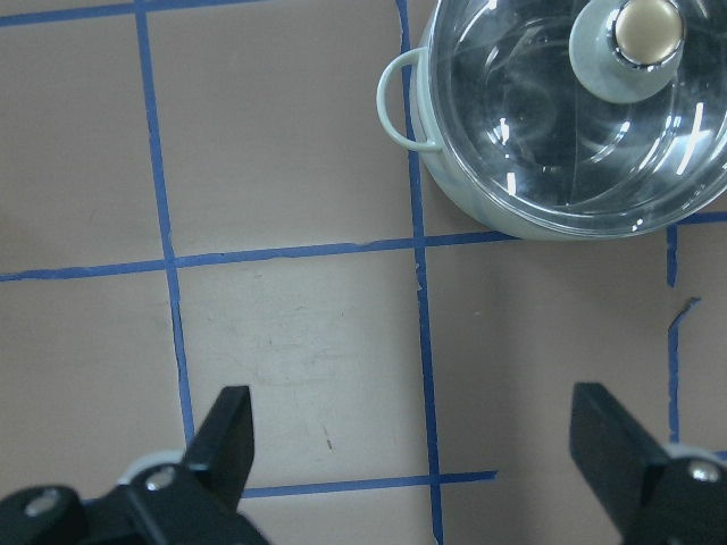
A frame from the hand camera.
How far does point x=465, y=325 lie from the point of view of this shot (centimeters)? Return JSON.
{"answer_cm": 51}
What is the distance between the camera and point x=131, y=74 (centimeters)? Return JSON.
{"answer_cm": 49}
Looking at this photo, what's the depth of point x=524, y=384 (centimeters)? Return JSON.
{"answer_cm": 52}
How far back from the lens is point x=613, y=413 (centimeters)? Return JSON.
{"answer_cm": 12}
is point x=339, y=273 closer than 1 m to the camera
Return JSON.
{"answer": true}
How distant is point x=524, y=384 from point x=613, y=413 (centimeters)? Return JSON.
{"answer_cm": 41}
